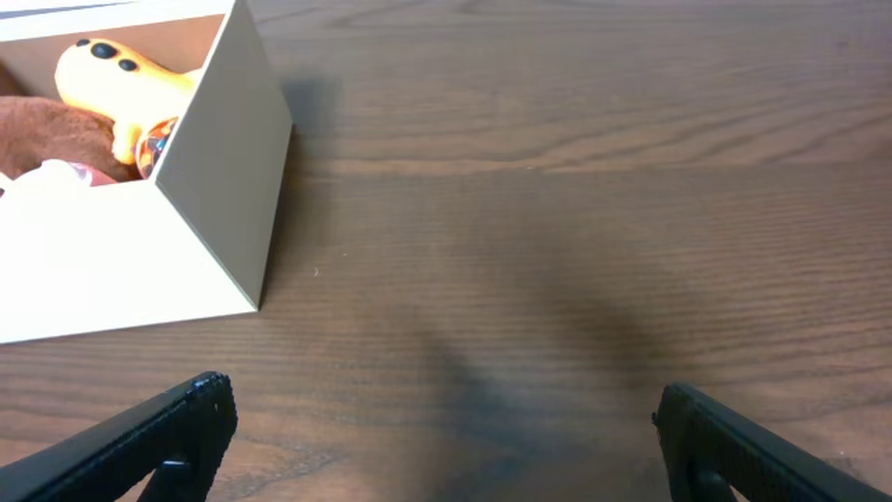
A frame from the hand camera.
fingertip offset to the yellow-orange toy @ column 113, row 82: left 21 cm / up 5 cm / forward 22 cm
TCP move to the brown toy @ column 50, row 130 (L/R, U/D, F/B): left 22 cm / up 3 cm / forward 18 cm
